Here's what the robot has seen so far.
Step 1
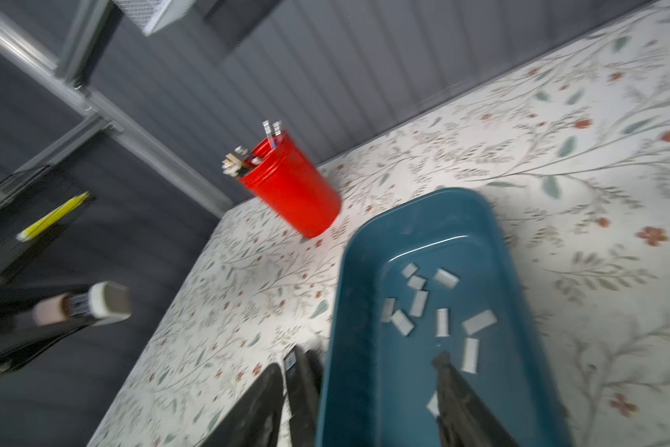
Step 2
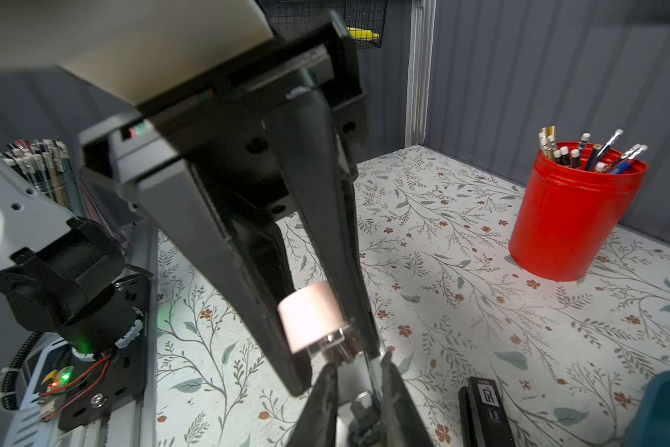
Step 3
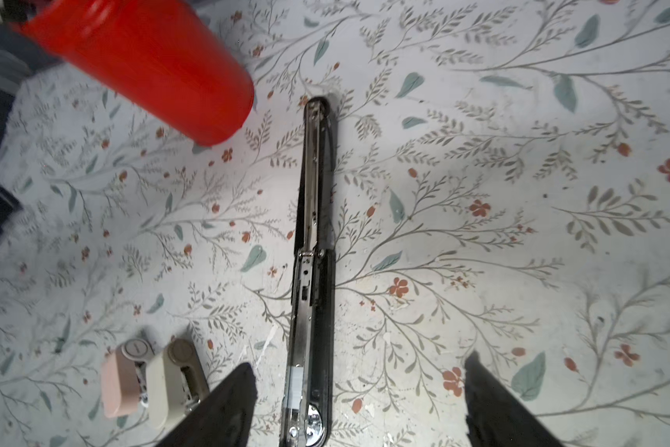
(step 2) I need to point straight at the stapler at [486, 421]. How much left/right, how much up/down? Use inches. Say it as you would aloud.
Four inches to the right, six inches down.
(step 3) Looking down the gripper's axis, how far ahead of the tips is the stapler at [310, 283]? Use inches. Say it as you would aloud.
Four inches.
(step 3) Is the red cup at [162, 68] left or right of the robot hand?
Left.
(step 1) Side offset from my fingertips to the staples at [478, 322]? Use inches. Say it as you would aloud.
Four inches to the right.
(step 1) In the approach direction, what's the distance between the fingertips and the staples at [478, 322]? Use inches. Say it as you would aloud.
Four inches.
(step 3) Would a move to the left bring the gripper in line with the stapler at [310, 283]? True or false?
True.
